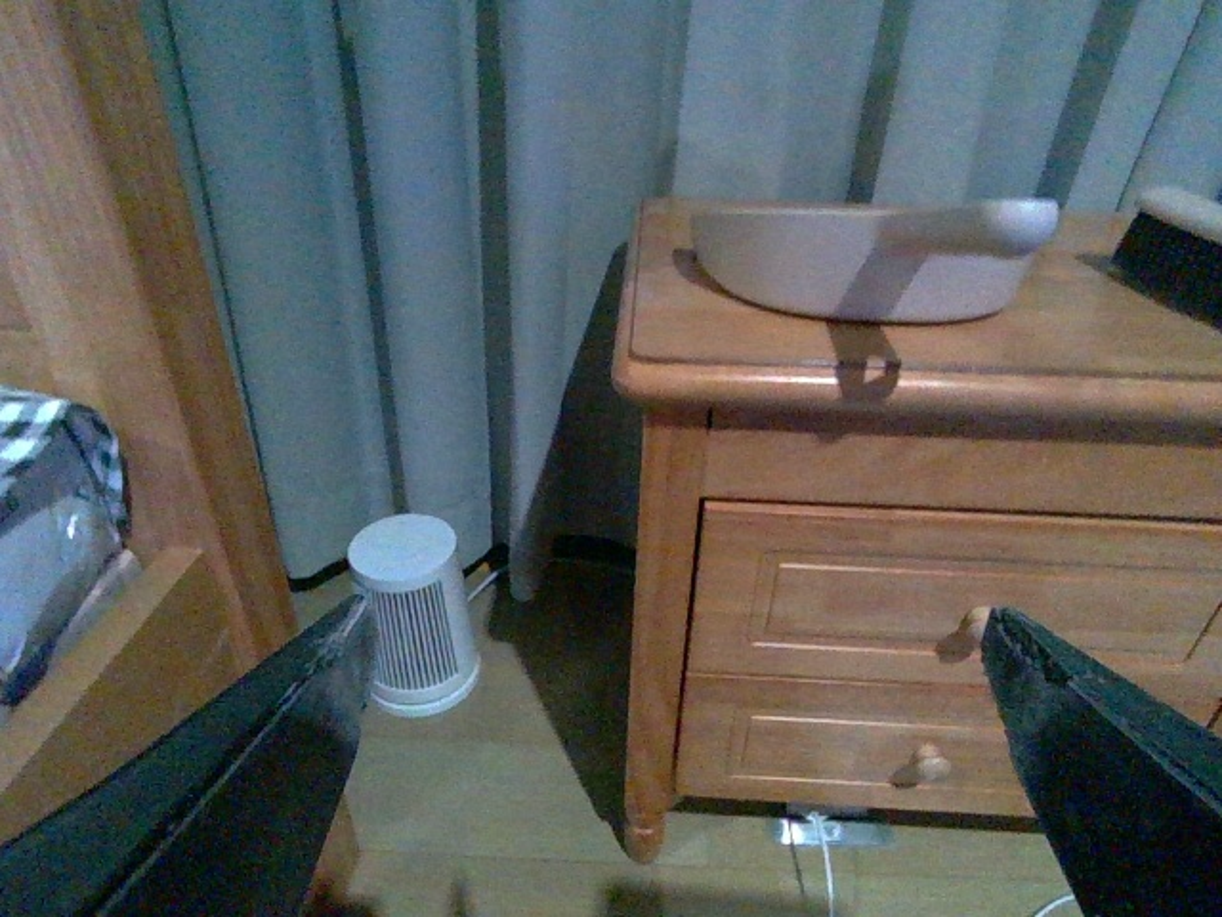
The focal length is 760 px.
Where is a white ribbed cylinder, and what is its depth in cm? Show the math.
Position in the image: (415, 612)
Endpoints: (396, 517), (432, 714)
Apparent size = sqrt((432 - 396)^2 + (714 - 517)^2) = 200 px
Actual size: about 22.0 cm
Distance = focal length * actual size / apparent size = 760 * 22.0 / 200 = 83.6 cm
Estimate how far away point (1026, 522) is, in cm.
45.4
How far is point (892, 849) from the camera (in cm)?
66.6
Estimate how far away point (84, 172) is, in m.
0.330
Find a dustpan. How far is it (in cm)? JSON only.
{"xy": [860, 258], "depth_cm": 42.8}
